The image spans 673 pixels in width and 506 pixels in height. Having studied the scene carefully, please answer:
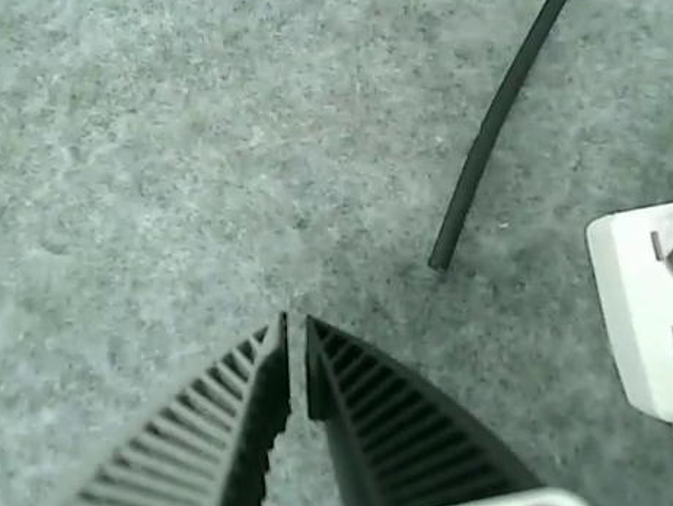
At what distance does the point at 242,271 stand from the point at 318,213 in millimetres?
26

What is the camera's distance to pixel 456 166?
18.0 cm

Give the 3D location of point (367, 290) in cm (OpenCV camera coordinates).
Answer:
(0.8, 1.0, 17.4)

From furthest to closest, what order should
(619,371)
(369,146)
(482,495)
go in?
(369,146), (619,371), (482,495)

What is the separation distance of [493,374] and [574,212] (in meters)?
0.049

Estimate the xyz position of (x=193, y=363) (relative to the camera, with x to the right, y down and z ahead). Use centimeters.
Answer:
(-3.7, 2.8, 17.3)

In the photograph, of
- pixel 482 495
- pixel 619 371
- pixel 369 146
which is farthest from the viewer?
pixel 369 146

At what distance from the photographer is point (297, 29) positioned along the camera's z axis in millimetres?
193

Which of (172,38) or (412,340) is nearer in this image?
(412,340)

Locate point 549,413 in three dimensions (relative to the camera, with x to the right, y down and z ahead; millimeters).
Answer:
(53, 40, 165)

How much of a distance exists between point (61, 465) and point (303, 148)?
0.102 meters

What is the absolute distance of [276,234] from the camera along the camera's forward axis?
0.588 ft

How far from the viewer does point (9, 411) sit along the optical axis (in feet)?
0.566

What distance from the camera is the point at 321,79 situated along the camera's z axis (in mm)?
189

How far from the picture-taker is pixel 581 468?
0.161 metres

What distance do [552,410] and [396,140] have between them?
0.082 m

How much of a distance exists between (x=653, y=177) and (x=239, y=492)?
14.2 centimetres

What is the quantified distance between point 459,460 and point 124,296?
4.59 inches

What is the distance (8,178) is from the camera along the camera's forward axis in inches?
7.36

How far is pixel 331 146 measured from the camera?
0.603 feet

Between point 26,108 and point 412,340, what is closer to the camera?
point 412,340

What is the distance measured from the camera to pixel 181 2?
0.648 feet
